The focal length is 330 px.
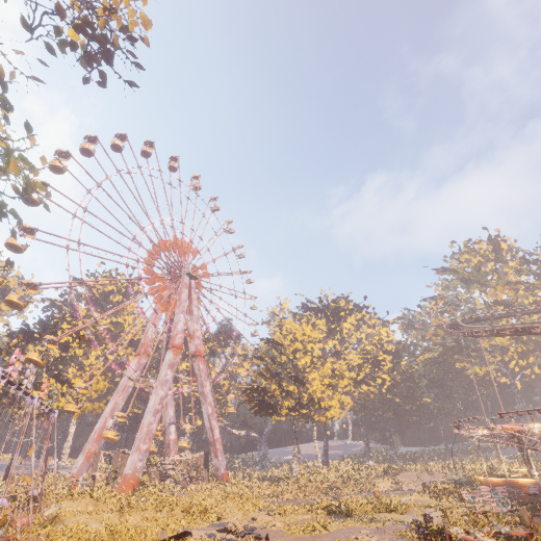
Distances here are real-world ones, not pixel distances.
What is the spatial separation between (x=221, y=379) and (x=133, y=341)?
64.8 ft

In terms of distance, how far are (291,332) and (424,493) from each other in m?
21.7

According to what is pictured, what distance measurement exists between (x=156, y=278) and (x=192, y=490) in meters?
25.4

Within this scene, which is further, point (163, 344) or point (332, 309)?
point (332, 309)

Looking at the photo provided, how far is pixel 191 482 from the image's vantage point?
4136 cm

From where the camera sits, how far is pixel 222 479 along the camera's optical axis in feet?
130

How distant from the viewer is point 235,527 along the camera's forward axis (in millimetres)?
16494

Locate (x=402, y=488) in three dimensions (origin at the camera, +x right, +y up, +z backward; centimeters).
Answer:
(1622, -2710, -4059)

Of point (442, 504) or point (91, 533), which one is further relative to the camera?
point (442, 504)

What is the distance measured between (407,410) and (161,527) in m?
67.1

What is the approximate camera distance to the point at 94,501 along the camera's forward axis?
23.0 metres

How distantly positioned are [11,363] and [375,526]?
17737 millimetres

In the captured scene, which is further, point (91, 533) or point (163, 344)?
point (163, 344)

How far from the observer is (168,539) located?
44.1ft

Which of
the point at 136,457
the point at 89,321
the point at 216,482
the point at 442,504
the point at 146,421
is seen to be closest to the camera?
the point at 442,504

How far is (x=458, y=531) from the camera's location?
10.6 metres

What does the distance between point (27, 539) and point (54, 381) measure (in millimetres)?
27027

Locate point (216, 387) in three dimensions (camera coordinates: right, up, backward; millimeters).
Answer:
(-11680, -25590, -71025)

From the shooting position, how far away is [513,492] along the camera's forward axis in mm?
25359

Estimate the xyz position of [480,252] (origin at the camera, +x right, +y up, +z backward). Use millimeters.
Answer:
(43423, 3484, -70022)

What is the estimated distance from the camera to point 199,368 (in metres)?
43.3

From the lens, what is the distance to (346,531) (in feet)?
47.6

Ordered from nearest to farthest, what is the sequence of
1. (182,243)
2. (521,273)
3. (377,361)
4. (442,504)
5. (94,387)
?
(442,504), (94,387), (182,243), (377,361), (521,273)
